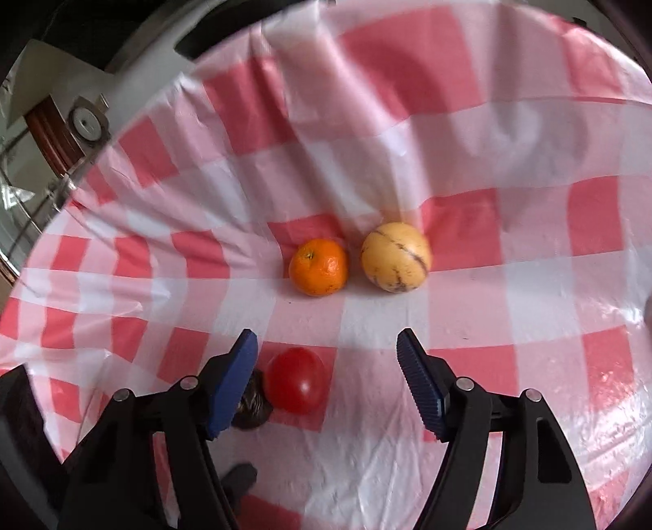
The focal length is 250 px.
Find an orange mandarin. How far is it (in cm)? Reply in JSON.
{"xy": [318, 266], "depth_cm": 16.5}
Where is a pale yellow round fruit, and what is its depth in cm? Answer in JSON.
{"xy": [396, 257], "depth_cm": 14.1}
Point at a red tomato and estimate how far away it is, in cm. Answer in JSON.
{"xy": [296, 385], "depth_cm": 11.9}
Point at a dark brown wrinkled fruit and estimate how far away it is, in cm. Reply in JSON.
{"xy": [253, 405], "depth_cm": 12.8}
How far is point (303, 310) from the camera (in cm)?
18.3
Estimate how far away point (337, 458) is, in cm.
11.1
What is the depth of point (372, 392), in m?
0.13
